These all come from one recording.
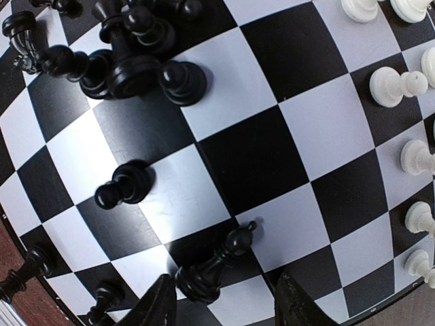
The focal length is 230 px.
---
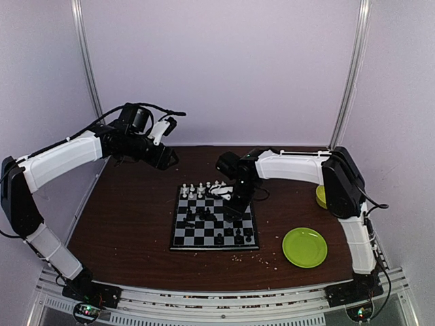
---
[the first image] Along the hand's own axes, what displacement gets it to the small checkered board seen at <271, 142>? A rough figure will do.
Right: 2cm; up: 6cm; forward: 1cm

